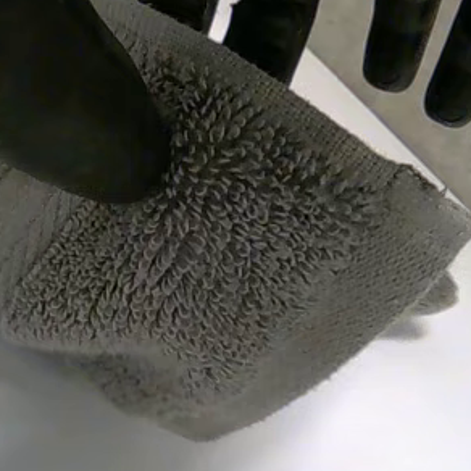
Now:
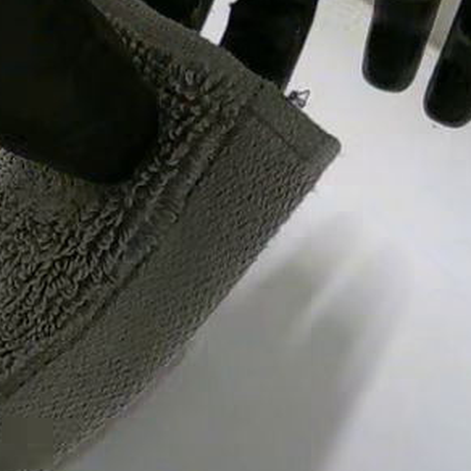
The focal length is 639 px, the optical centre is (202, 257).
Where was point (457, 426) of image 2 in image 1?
out of view
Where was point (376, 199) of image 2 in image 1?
out of view
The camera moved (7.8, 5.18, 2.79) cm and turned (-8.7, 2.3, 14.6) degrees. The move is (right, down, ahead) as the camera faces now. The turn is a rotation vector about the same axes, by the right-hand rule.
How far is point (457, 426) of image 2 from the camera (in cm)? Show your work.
In image 1: out of view, so can't triangulate
Depth ≈ 26.8 cm
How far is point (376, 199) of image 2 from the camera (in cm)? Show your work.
In image 1: out of view, so can't triangulate
Depth ≈ 35.6 cm
